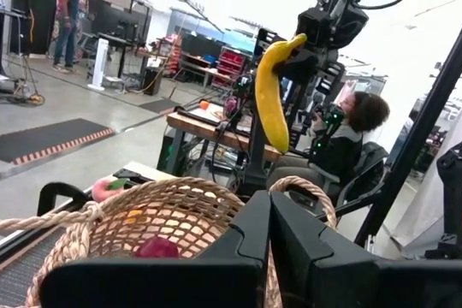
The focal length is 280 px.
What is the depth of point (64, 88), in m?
4.524
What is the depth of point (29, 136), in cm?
276.7
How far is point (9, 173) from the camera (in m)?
2.127
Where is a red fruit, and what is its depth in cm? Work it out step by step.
Position in the image: (157, 247)
Edges: (139, 247), (177, 247)
Size in pixels = 177 − 139 = 38 px
Actual size ≈ 6.6 cm
Depth = focal length × actual size / size in pixels = 280 × 6.6 / 38 = 48.6 cm
